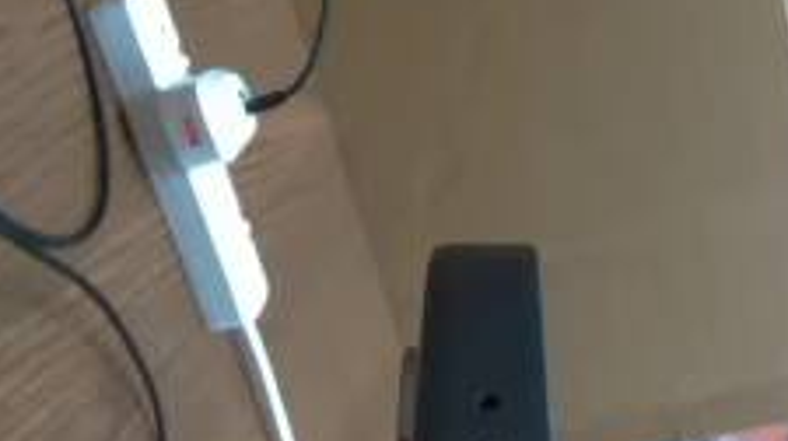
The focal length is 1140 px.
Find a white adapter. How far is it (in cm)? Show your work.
Location: (190, 117)
Endpoints: (149, 172), (254, 132)
Size in the image = sqrt((254 - 149)**2 + (172 - 132)**2) = 112 px
Real size ~ 6.3 cm
Distance from the camera = focal length * real size / size in the image = 1140 * 6.3 / 112 = 64.1 cm
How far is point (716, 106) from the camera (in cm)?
100.9
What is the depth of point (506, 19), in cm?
100.2
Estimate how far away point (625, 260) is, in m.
1.055
